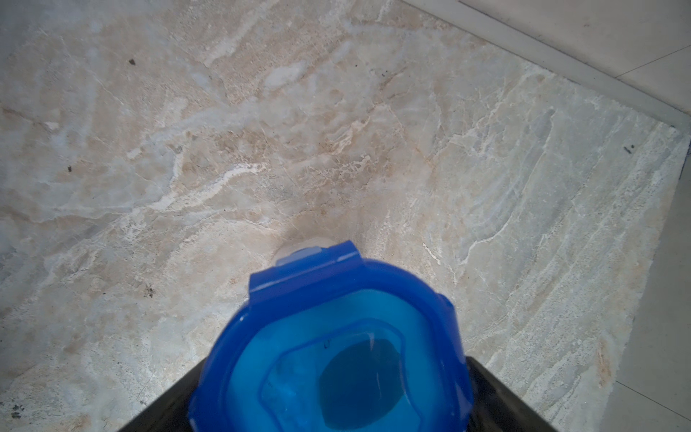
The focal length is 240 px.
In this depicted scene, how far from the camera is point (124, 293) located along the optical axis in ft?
0.64

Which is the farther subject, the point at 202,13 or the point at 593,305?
the point at 593,305

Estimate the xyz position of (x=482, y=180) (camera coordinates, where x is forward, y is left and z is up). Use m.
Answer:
(0.236, -0.146, 0.047)

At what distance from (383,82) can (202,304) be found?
0.24 meters

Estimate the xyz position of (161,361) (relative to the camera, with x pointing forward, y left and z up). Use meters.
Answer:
(0.203, 0.144, -0.102)

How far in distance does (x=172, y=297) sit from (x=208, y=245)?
0.161ft

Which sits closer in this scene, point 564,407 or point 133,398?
point 133,398

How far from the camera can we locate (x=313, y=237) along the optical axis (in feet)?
0.70

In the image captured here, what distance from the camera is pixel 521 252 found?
9.94 inches

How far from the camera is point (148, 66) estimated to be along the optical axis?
7.11 inches

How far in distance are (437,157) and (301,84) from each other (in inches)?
5.39

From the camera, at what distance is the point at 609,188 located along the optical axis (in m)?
0.26

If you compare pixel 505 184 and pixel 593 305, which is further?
pixel 593 305

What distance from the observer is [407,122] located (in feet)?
0.72

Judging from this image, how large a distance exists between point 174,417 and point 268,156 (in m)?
0.17

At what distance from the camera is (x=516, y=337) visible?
262 millimetres

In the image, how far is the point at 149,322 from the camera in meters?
0.20
